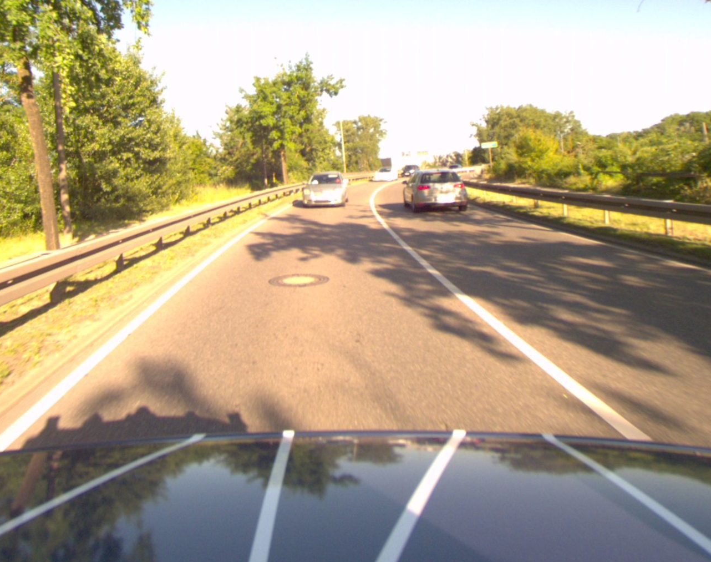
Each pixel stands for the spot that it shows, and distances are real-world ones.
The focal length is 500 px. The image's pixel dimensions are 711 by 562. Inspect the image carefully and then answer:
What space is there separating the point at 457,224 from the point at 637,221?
5.48 metres

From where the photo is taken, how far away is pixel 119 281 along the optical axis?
24.8 ft

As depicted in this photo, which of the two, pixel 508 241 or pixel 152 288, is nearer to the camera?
pixel 152 288

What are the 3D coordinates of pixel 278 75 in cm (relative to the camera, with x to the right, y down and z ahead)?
(-466, -1225, 2840)

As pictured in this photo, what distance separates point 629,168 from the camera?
66.7ft

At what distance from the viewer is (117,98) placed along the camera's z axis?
17.4m

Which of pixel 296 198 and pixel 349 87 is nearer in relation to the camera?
pixel 296 198

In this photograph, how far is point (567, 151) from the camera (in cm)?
3683

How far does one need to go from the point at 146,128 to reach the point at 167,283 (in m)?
13.1

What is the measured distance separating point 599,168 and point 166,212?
18579 mm

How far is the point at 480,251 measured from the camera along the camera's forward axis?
10.4m

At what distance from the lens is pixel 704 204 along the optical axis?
14.2 meters

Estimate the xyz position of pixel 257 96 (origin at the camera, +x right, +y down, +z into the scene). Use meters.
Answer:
(-5.92, -10.92, 28.35)

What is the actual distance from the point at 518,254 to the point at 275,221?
8583 mm

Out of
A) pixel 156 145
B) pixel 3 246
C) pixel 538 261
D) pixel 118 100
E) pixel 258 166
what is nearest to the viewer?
pixel 538 261

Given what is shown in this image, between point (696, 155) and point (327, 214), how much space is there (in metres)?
12.8

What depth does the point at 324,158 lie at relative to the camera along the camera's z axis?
5062cm

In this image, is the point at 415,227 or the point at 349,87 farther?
the point at 349,87

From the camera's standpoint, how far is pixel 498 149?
117 ft

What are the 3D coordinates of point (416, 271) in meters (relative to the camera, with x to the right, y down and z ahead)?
(0.94, -0.20, 8.62)

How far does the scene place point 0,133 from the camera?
14.7 metres

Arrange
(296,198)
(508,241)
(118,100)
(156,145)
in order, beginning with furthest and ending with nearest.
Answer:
1. (296,198)
2. (156,145)
3. (118,100)
4. (508,241)

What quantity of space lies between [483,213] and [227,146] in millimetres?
38486
